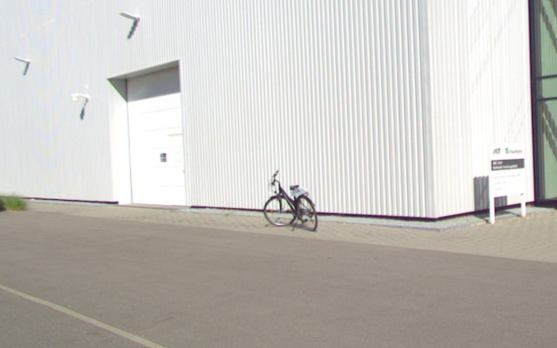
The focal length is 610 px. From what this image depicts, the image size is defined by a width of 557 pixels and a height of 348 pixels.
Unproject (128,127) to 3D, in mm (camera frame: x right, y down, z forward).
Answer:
(-5260, -1631, 23092)

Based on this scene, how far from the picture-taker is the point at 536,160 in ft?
44.4

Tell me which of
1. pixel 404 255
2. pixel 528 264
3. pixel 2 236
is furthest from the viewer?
pixel 2 236

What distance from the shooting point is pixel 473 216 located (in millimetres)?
12337

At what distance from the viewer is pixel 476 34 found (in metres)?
12.3

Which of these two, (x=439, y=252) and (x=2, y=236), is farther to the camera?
(x=2, y=236)

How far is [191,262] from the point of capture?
31.7 feet

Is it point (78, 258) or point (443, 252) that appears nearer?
point (443, 252)

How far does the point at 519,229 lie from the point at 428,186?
1.87 metres

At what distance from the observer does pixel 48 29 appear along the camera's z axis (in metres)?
26.8

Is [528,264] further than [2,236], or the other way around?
[2,236]

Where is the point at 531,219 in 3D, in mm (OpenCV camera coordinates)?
(5164, 906, 11916)

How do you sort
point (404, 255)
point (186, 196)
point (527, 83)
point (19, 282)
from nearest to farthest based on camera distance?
1. point (404, 255)
2. point (19, 282)
3. point (527, 83)
4. point (186, 196)

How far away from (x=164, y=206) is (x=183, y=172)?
1751mm

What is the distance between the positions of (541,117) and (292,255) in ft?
25.7

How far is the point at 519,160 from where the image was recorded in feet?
39.0

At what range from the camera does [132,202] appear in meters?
23.1

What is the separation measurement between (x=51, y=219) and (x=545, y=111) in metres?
14.7

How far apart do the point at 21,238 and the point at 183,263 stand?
7.09m

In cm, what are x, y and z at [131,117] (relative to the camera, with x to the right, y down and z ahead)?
(-507, -197, 2282)

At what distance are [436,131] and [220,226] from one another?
5.60 m

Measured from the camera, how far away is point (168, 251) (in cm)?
1105

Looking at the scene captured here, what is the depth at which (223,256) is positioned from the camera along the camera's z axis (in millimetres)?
9953
